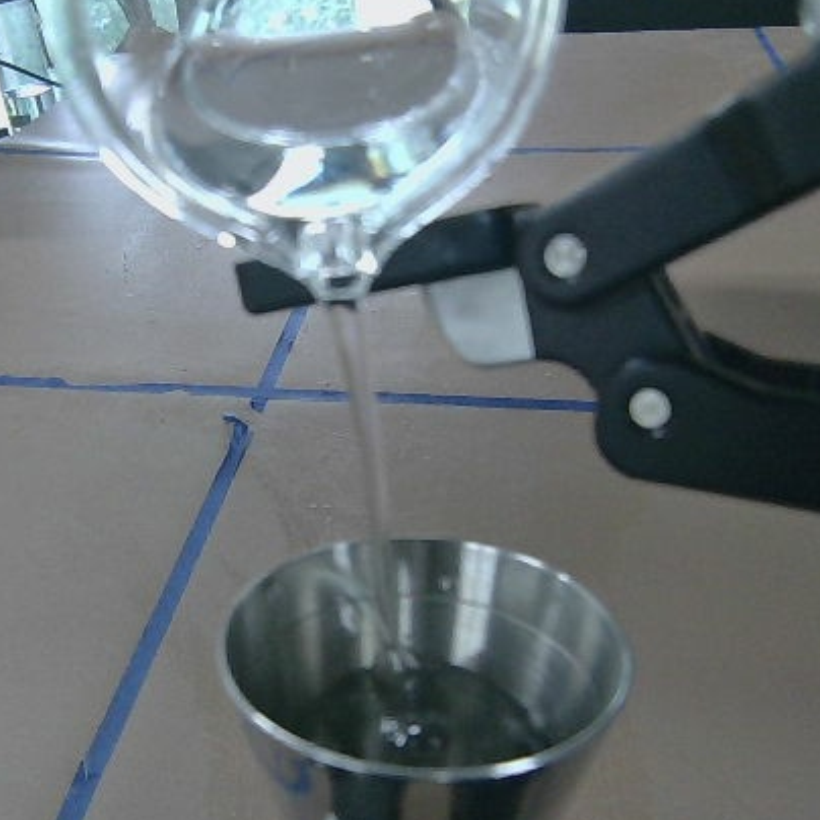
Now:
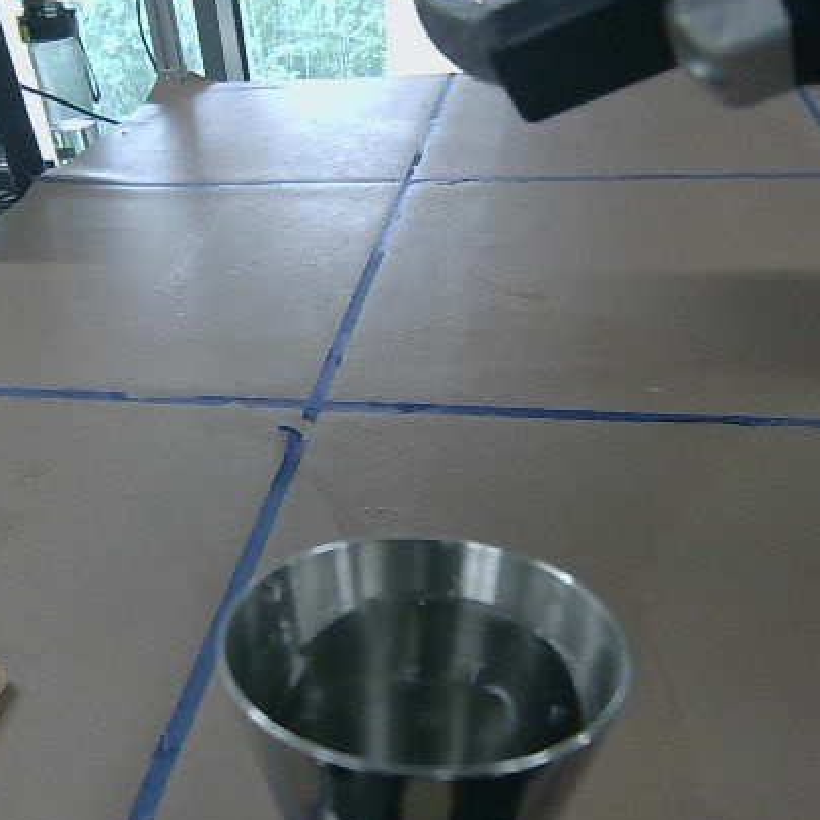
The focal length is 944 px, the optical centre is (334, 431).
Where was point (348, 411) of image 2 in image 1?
[297, 399]
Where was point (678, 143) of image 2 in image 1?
[651, 113]
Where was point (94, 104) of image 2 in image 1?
[49, 69]
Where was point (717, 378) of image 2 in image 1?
hidden
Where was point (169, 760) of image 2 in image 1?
[89, 787]
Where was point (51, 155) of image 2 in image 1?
[4, 122]
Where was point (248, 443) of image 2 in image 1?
[191, 434]
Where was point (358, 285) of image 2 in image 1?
hidden
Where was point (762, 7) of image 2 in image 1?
moved
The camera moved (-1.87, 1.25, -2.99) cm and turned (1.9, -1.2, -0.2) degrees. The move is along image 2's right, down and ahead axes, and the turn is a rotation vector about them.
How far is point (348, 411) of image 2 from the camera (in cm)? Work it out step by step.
In image 1: (297, 399)
Lens distortion: small
Without the rotation = (297, 399) rotated by (-1.9, 1.2, 0.2) degrees = (317, 430)
Shift in x = 317 - 348 = -31 px
Pixels from centre = 317 - 334 = -17 px
Depth = (focal length · move right - pixels from centre · move ahead) / shift = (944 · (-1.87) - (-17) · (-2.99)) / (-31) = (-1765.28 - 50.83) / (-31) = -1816.11 / (-31) = 58.6 cm
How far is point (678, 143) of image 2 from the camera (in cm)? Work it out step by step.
In image 1: (651, 113)
Lens distortion: small
Without the rotation = (651, 113) rotated by (-1.9, 1.2, 0.2) degrees = (671, 146)
Shift in x = 671 - 678 = -7 px, too small to triangulate
Depth ≈ 92.9 cm
